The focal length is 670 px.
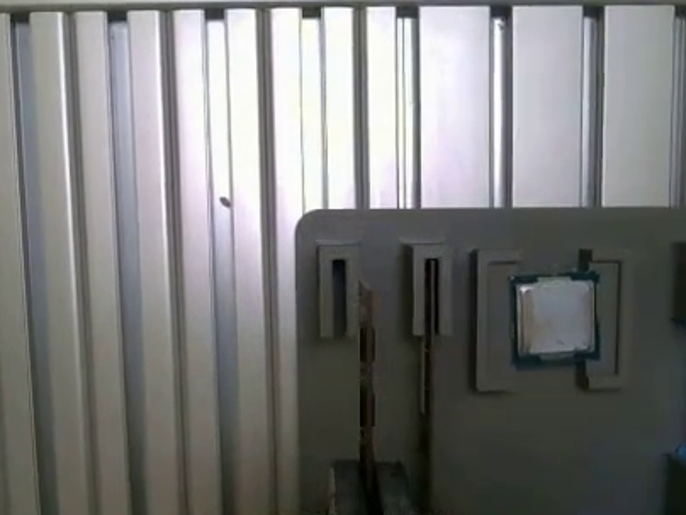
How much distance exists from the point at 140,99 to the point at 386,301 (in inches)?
5.19

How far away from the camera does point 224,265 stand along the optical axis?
28.4 centimetres

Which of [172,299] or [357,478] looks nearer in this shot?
[357,478]

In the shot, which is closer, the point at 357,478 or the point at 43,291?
the point at 357,478

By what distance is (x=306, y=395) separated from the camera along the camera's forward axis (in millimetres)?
281

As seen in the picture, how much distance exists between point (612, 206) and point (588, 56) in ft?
0.209

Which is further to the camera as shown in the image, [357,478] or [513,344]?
[513,344]

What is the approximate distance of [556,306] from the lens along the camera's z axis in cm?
27.2

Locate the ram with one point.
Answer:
(365,376)

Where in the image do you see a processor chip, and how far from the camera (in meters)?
(554,316), 0.272 meters

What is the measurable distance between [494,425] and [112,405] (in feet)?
0.537

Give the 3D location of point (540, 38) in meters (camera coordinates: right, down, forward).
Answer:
(0.082, -0.091, 0.288)

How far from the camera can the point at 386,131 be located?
0.937ft

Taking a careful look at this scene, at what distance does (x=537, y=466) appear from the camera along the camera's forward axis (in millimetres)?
286

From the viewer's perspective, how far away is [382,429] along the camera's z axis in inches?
11.10

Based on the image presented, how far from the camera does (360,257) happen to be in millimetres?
276

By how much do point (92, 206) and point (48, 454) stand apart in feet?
0.358

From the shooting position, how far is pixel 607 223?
0.284m

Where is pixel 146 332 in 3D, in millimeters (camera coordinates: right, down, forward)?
(-84, 32, 282)
